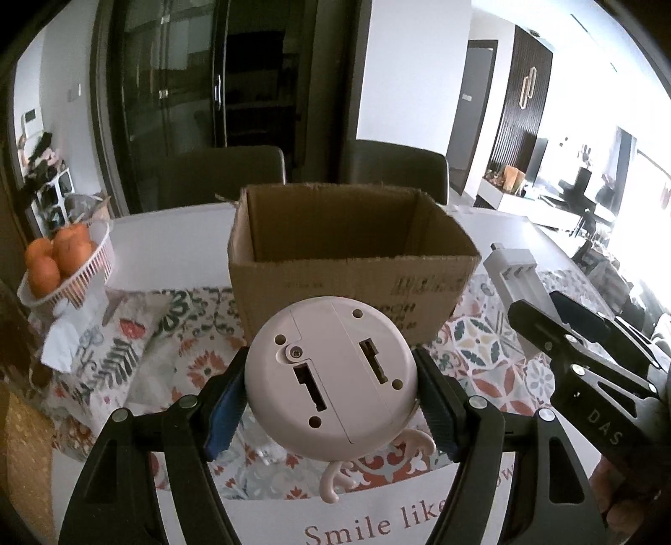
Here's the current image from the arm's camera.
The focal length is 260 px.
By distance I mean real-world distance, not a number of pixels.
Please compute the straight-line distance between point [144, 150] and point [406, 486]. 182.6 centimeters
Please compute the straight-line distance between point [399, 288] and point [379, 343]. 13.4 centimeters
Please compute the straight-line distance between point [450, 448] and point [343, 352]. 5.3 centimeters
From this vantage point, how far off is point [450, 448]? 6.3 centimeters
